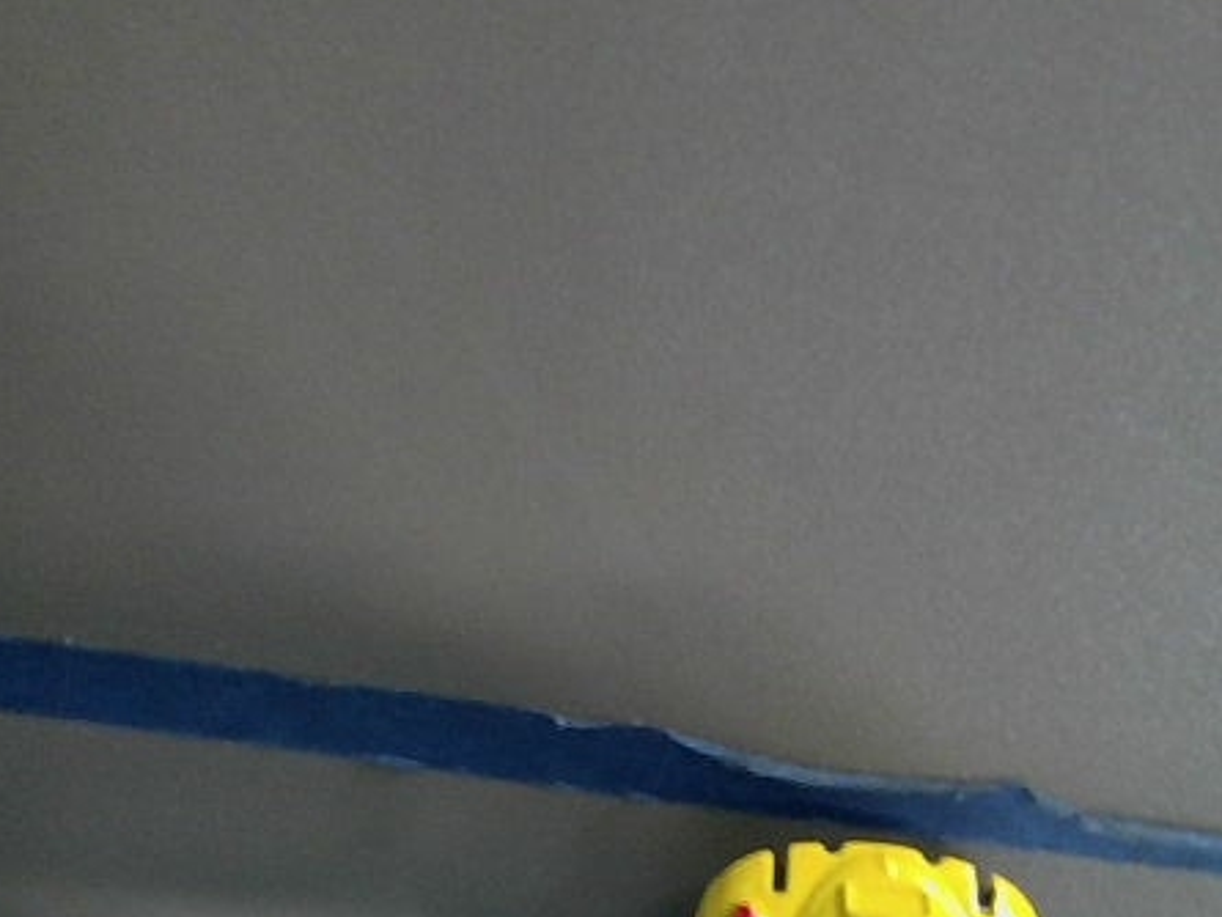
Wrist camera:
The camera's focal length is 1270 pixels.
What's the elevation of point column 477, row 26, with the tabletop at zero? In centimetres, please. 0.0
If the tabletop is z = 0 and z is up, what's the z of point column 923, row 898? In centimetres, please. 1.8
